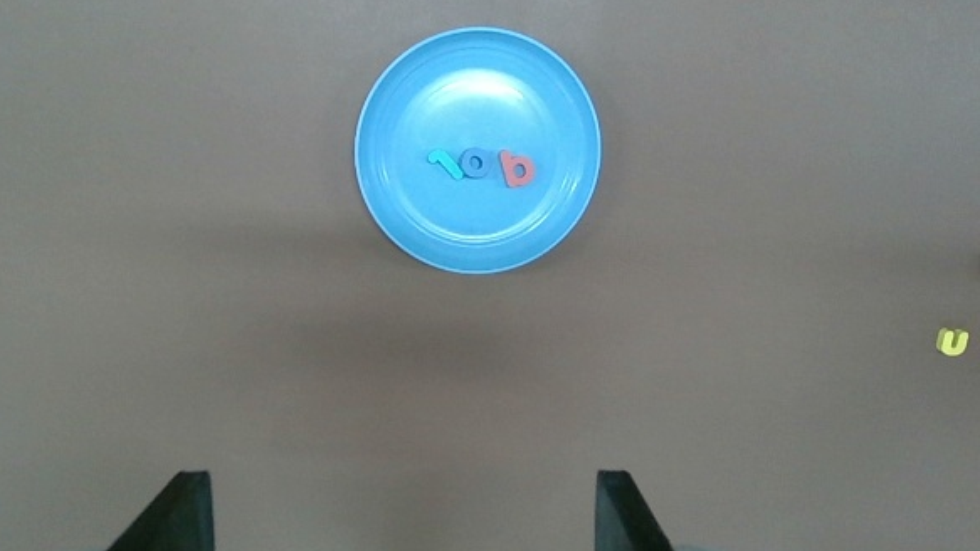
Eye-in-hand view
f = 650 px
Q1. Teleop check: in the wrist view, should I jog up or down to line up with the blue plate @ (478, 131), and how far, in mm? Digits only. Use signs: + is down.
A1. -117

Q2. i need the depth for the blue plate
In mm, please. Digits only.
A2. 539

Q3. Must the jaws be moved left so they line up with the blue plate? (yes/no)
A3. No.

